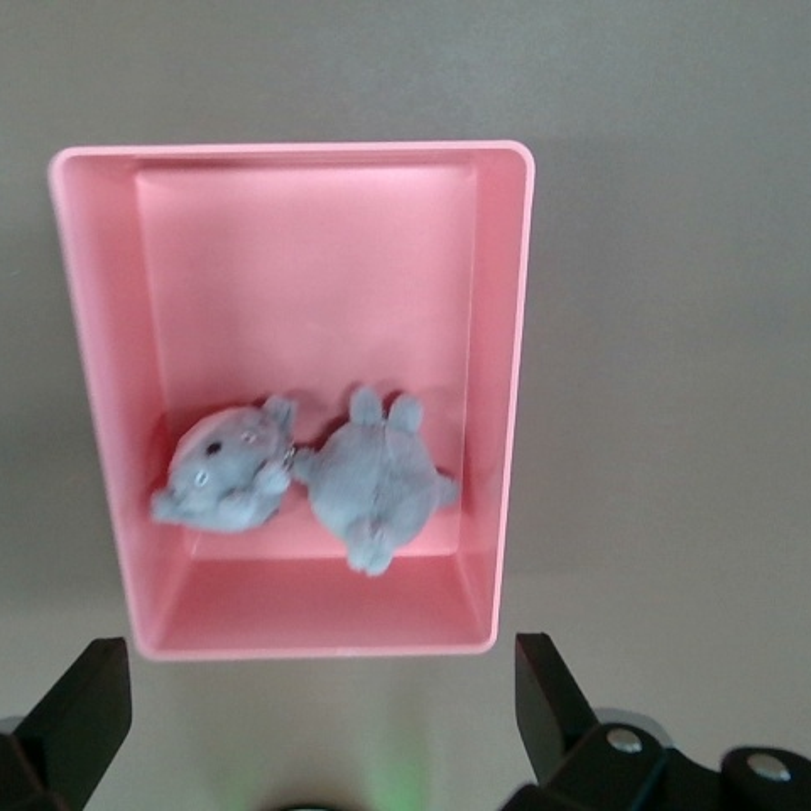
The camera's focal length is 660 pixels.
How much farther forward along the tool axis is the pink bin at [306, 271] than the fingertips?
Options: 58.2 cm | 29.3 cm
29.3 cm
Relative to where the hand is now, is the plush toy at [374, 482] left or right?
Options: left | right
right
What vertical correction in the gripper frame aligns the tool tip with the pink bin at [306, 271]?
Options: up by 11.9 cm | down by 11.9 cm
up by 11.9 cm
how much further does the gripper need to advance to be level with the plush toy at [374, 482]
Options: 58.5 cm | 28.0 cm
28.0 cm
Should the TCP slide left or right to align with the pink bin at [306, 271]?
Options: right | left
left
